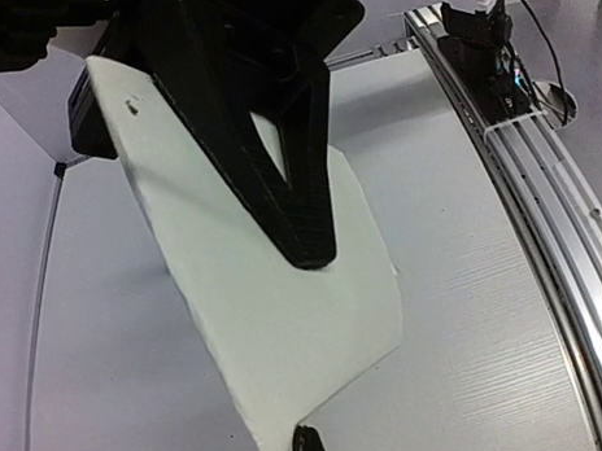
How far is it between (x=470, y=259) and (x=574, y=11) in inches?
21.40

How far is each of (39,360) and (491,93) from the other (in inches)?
30.81

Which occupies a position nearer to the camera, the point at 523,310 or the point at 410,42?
the point at 523,310

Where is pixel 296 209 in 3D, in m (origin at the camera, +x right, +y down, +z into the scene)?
(-0.001, -0.004, 0.119)

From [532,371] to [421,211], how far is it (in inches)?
9.23

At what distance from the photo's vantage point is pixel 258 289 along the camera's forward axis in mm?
102

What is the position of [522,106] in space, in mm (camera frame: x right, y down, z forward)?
(309, -164, 550)

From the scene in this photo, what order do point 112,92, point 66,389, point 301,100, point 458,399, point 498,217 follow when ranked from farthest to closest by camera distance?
point 66,389 > point 498,217 > point 458,399 > point 301,100 > point 112,92

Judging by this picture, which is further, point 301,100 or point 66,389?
point 66,389

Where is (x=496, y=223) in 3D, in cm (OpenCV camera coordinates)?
(23.4, -0.2, 49.6)

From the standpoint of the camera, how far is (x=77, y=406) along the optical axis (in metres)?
0.52

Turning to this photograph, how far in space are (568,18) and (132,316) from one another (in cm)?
86.2

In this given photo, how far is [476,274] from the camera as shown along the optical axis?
0.47 meters

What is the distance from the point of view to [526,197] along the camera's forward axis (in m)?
0.49

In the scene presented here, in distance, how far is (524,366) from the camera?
0.41 m

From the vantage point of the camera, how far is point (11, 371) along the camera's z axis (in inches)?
21.81

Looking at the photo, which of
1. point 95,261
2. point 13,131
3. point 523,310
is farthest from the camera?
point 13,131

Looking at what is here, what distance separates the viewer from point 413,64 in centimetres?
67.5

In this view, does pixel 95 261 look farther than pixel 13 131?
No

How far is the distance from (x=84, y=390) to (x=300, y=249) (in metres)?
0.56

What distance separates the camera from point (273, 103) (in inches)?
5.56

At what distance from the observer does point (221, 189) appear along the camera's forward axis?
10.9 centimetres

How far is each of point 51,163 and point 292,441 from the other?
35.23 inches
